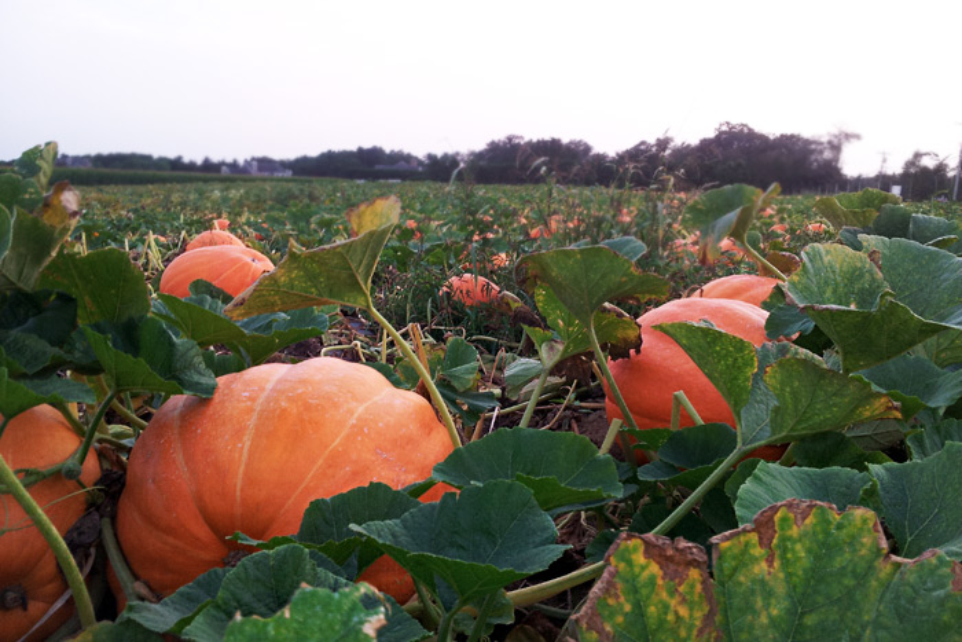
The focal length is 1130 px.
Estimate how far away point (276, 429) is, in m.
1.375
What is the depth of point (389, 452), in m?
1.411
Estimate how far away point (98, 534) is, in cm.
134.9
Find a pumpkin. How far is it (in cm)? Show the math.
Position in the image: (268, 462)
Opposite edges: (117, 517), (430, 407)
Span in the image = sqrt((430 - 117)^2 + (517 - 407)^2) = 332 px
Physical span ≈ 40.1 cm
Depth = focal length * physical span / span in the image = 1130 * 40.1 / 332 = 136.5 cm
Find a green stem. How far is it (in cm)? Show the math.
Position in the image: (613, 388)
Opposite edges: (590, 323), (636, 468)
Span in the image = sqrt((636 - 590)^2 + (468 - 323)^2) = 152 px
Physical span ≈ 19.6 cm
Depth = focal length * physical span / span in the image = 1130 * 19.6 / 152 = 145.7 cm
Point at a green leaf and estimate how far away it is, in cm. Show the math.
Position in the image: (472, 538)
Opposite edges: (356, 529), (557, 532)
Span in the image = sqrt((557 - 356)^2 + (532 - 529)^2) = 201 px
Physical span ≈ 19.3 cm
Depth = focal length * physical span / span in the image = 1130 * 19.3 / 201 = 108.5 cm
